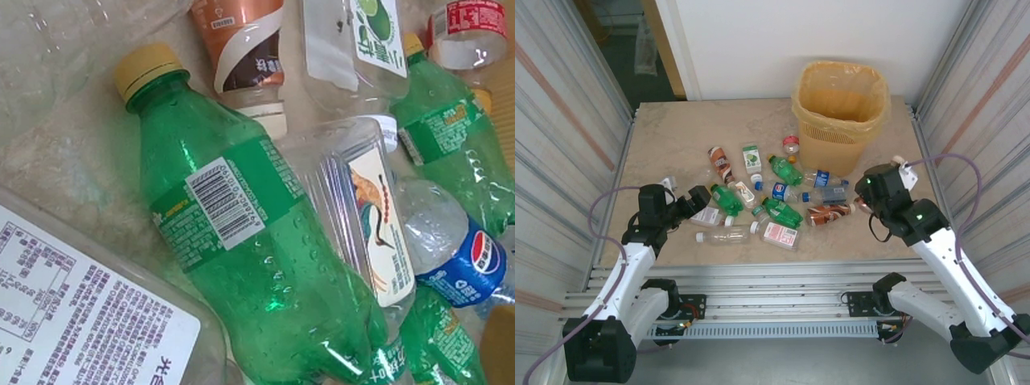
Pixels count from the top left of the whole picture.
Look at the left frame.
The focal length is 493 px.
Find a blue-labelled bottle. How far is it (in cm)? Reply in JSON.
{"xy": [454, 256], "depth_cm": 29.6}
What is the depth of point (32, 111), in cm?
15.7
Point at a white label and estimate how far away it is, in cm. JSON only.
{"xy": [46, 307], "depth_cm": 15.2}
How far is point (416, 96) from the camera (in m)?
0.36
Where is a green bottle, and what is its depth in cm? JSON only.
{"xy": [246, 244], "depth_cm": 18.1}
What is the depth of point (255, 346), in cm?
18.6
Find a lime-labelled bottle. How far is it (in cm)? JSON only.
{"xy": [365, 3], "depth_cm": 31.1}
